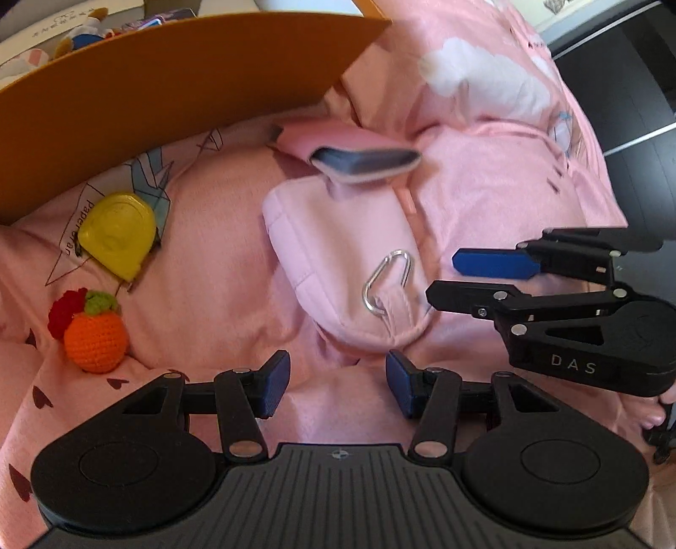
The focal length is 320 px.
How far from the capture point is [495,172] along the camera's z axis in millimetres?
217

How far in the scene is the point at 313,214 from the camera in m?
0.185

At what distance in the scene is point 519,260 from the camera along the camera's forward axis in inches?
6.62

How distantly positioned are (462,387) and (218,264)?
161 millimetres

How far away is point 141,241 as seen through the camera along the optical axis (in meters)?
0.170

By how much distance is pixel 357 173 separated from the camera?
19.0 cm

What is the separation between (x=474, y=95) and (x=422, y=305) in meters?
0.219

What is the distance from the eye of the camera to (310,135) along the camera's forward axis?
0.202 metres

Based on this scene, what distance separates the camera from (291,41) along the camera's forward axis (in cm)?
14.9

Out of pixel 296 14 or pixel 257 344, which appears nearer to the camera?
pixel 296 14

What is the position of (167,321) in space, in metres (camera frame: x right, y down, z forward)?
(-0.110, 0.025, 0.180)

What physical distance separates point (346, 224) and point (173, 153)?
0.450ft

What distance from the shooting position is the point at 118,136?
0.143 metres

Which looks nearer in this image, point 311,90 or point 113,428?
point 113,428

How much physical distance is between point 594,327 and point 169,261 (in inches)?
9.08

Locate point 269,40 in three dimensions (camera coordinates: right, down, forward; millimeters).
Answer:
(-40, -139, 139)

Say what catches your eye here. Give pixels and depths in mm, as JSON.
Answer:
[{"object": "silver carabiner", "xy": [387, 281], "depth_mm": 188}, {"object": "pink wallet", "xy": [363, 161], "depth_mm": 189}, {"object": "yellow tape measure", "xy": [118, 235], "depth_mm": 162}, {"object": "crocheted orange", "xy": [95, 342], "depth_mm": 132}, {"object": "pink fabric pouch", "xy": [338, 254], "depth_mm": 181}, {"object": "orange box", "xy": [169, 76], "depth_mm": 124}]
